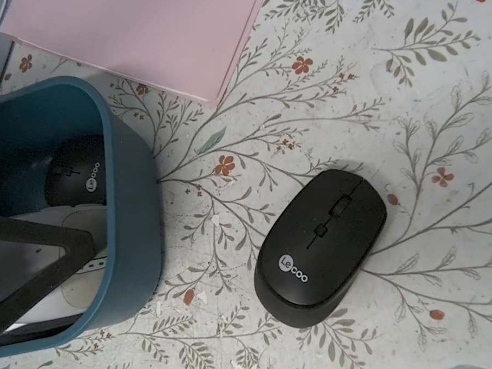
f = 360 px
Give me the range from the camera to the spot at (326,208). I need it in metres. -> roughly 0.22 m
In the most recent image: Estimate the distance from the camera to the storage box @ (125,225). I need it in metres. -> roughly 0.23 m
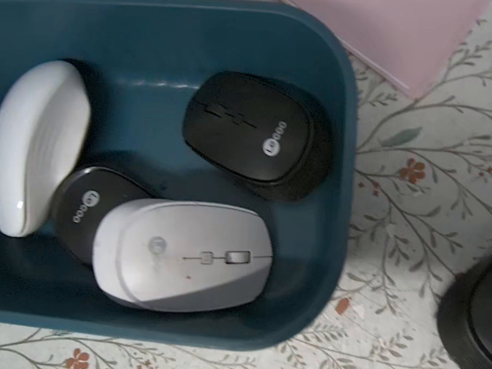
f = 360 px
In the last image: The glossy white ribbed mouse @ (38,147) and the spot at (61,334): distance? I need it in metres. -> roughly 0.12 m
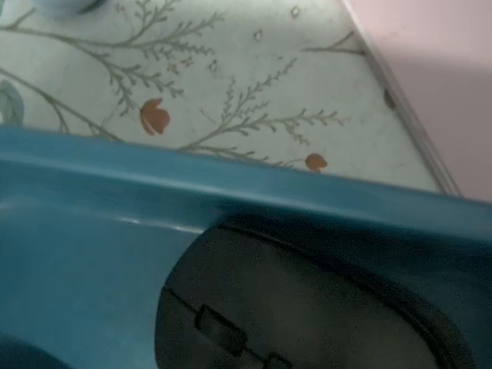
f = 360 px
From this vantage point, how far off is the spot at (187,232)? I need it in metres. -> roughly 0.13 m
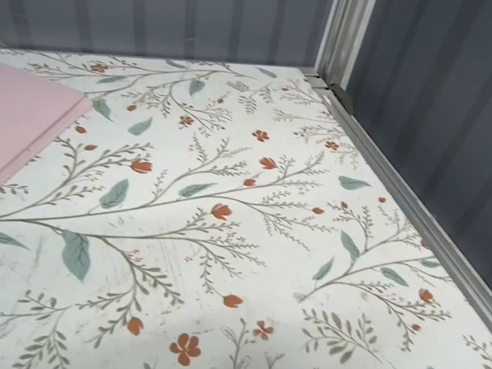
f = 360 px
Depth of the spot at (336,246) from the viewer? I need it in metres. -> roughly 0.28 m
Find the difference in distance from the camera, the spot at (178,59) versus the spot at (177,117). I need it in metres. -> roughly 0.10 m
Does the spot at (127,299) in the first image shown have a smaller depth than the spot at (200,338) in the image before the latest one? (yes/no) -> no
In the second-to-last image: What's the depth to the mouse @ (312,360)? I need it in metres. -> roughly 0.09 m
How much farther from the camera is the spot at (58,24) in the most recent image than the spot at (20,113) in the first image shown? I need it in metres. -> 0.12 m
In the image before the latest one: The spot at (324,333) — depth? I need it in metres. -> roughly 0.09 m
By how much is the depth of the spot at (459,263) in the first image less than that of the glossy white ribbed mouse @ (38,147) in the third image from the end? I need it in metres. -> 0.04 m
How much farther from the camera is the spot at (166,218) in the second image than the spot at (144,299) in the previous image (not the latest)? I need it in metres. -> 0.07 m
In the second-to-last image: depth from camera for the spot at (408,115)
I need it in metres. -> roughly 0.11 m
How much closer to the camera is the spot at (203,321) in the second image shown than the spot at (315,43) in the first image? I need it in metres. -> 0.08 m
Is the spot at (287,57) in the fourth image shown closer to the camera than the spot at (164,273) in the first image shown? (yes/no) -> no
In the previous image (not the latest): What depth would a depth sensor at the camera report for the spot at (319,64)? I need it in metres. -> roughly 0.12 m
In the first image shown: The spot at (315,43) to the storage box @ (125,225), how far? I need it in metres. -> roughly 0.18 m
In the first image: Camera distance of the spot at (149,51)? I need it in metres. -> roughly 0.34 m
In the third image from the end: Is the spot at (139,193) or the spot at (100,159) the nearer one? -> the spot at (139,193)
